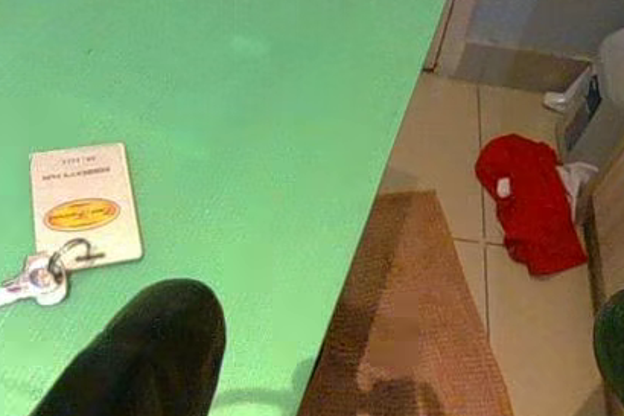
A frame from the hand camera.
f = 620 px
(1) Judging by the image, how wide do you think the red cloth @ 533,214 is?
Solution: 0.112m
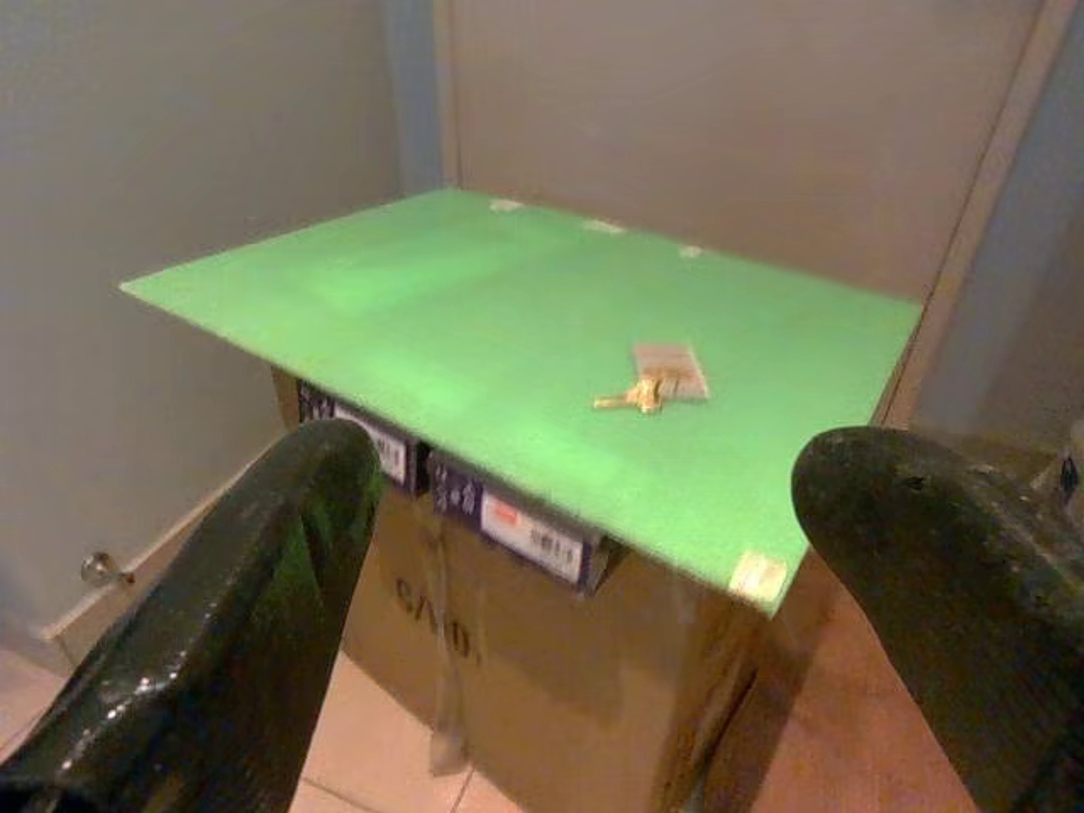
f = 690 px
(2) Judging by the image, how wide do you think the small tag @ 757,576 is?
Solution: 0.024m
